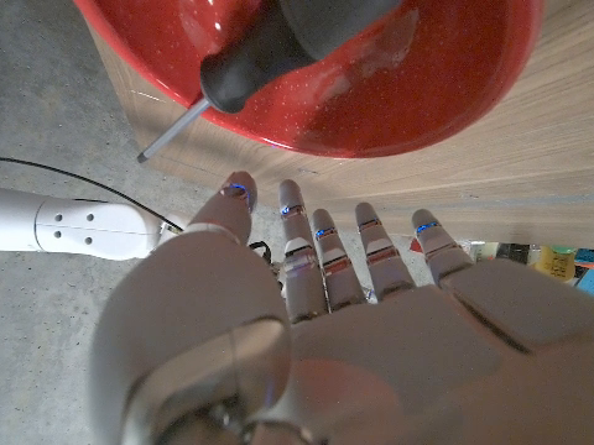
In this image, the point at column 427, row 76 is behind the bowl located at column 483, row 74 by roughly 3.0 centimeters.
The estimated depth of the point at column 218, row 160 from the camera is 50.0 centimeters.
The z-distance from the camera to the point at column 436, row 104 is 12.9 centimeters.
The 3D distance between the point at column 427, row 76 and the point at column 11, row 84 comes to 96.3 centimeters.
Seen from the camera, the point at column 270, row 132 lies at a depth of 19.0 centimeters.
